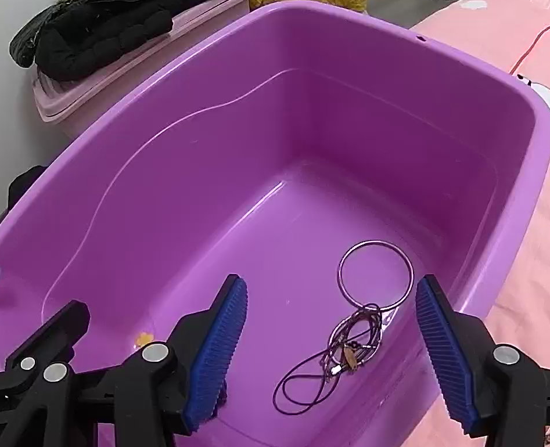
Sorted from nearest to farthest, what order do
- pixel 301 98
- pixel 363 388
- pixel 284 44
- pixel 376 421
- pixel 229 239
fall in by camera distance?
1. pixel 376 421
2. pixel 363 388
3. pixel 284 44
4. pixel 301 98
5. pixel 229 239

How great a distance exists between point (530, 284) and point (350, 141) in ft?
0.760

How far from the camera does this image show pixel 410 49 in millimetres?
218

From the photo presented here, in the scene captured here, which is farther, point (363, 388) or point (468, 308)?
point (363, 388)

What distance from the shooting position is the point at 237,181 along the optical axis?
0.354 m

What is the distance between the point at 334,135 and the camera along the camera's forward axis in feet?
1.139

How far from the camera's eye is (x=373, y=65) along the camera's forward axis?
25.2cm

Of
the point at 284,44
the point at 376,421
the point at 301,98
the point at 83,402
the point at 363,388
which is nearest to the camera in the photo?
the point at 83,402

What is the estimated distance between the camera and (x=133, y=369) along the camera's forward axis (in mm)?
76

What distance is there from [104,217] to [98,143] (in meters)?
0.061

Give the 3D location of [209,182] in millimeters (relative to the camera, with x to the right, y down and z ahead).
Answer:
(-61, -37, 326)

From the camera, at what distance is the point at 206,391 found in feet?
0.268

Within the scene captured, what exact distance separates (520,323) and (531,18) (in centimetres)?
61.5

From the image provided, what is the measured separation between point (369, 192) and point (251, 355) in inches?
8.00

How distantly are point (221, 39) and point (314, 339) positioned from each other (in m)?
0.262

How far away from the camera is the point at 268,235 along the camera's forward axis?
0.365 m

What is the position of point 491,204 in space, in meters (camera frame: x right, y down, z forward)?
(0.142, -0.012, 0.206)

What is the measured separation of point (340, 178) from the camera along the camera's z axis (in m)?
0.380

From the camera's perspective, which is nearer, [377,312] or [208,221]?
[377,312]

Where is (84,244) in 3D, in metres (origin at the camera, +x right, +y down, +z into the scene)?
(-0.151, 0.018, 0.253)

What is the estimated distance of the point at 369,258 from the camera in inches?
13.08

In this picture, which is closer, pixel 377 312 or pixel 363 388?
pixel 363 388

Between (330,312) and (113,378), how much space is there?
0.261 meters
